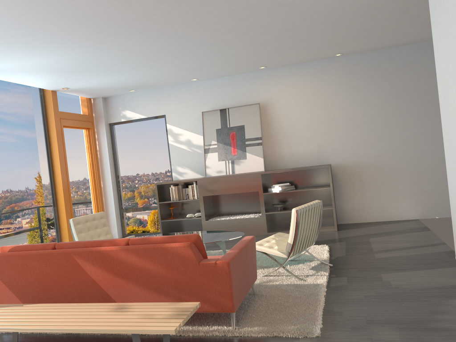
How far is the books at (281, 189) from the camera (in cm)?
734.3
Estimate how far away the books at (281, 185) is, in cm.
734.2
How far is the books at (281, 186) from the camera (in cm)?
734.2
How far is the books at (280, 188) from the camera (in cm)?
734.2
